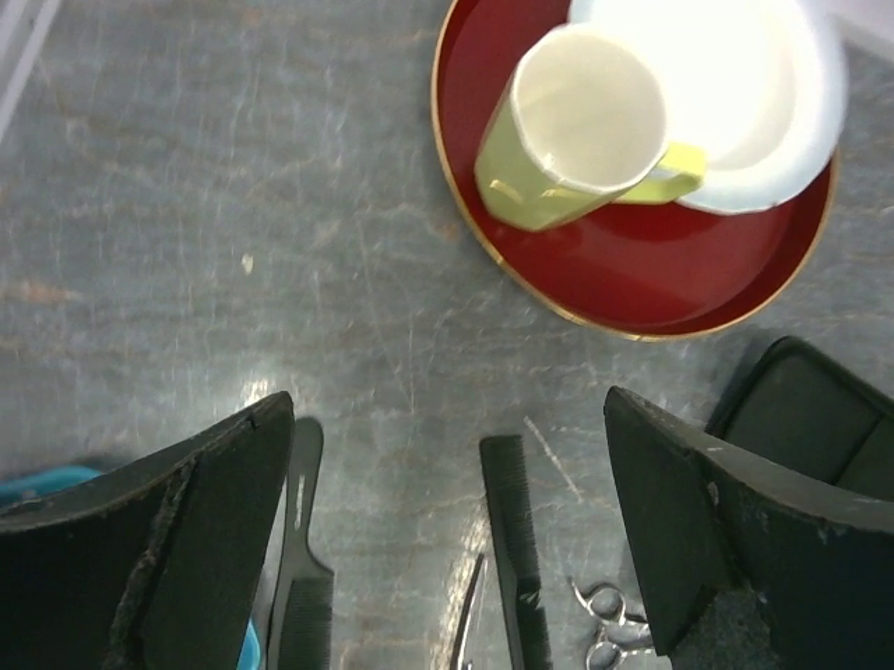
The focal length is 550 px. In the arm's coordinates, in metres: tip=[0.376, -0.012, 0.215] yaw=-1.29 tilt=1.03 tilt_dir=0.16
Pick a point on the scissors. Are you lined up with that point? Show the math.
Scissors: pixel (622, 628)
Going straight down, the gripper lands at: (386, 409)
Error right in the picture ≈ 0.160 m
Error up in the picture ≈ -0.147 m
Picture right, in the arm's axes = (cos(yaw), sin(yaw)) = (cos(-1.29), sin(-1.29)) = (0.277, -0.961)
Picture up, in the arm's axes = (-sin(yaw), cos(yaw)) = (0.961, 0.277)
Move = error right × picture right + error up × picture up = 0.160 × (0.277, -0.961) + (-0.147) × (0.961, 0.277) = (-0.097, -0.194) m
Goal = tip + move = (0.376, -0.012) + (-0.097, -0.194) = (0.279, -0.206) m
Length of the move = √((-0.097)² + (-0.194)²) = 0.217 m
Lined up (within 0.02 m)? 0.217 ≥ 0.02, so no
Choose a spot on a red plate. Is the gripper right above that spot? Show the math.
Red plate: pixel (668, 271)
Going straight down, the gripper lands at: (386, 409)
Error right in the picture ≈ 0.197 m
Error up in the picture ≈ 0.097 m
Picture right, in the arm's axes = (cos(yaw), sin(yaw)) = (cos(-1.29), sin(-1.29)) = (0.277, -0.961)
Picture up, in the arm's axes = (-sin(yaw), cos(yaw)) = (0.961, 0.277)
Move = error right × picture right + error up × picture up = 0.197 × (0.277, -0.961) + 0.097 × (0.961, 0.277) = (0.148, -0.162) m
Goal = tip + move = (0.376, -0.012) + (0.148, -0.162) = (0.524, -0.174) m
Length of the move = √(0.148² + (-0.162)²) = 0.219 m
Lined up (within 0.02 m)? 0.219 ≥ 0.02, so no
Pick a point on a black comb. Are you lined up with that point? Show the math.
Black comb: pixel (500, 452)
Going straight down, the gripper lands at: (386, 409)
Error right in the picture ≈ 0.074 m
Error up in the picture ≈ -0.028 m
Picture right, in the arm's axes = (cos(yaw), sin(yaw)) = (cos(-1.29), sin(-1.29)) = (0.277, -0.961)
Picture up, in the arm's axes = (-sin(yaw), cos(yaw)) = (0.961, 0.277)
Move = error right × picture right + error up × picture up = 0.074 × (0.277, -0.961) + (-0.028) × (0.961, 0.277) = (-0.006, -0.079) m
Goal = tip + move = (0.376, -0.012) + (-0.006, -0.079) = (0.370, -0.091) m
Length of the move = √((-0.006)² + (-0.079)²) = 0.079 m
Lined up (within 0.02 m)? 0.079 ≥ 0.02, so no
